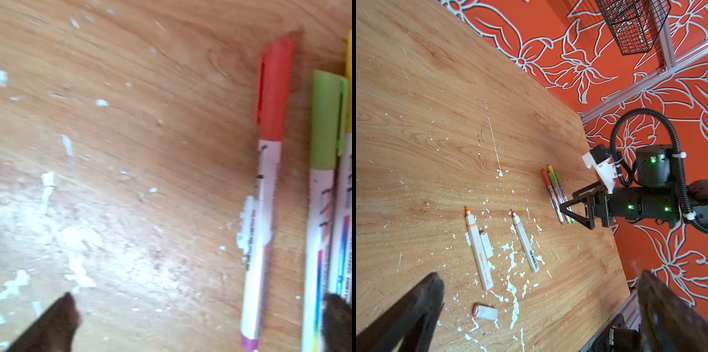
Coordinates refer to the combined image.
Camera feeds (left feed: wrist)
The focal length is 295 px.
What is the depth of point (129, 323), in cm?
15.8
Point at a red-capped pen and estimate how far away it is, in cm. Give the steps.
Location: (263, 206)
Edge pixels: (243, 346), (279, 40)
Apparent size = sqrt((279 - 243)**2 + (346 - 40)**2) = 308 px
Actual size ~ 14.1 cm
Distance from the camera = focal length * actual size / apparent size = 295 * 14.1 / 308 = 13.5 cm
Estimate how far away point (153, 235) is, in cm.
15.1
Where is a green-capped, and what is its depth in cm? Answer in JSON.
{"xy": [323, 206], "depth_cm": 13.4}
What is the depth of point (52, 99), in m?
0.14
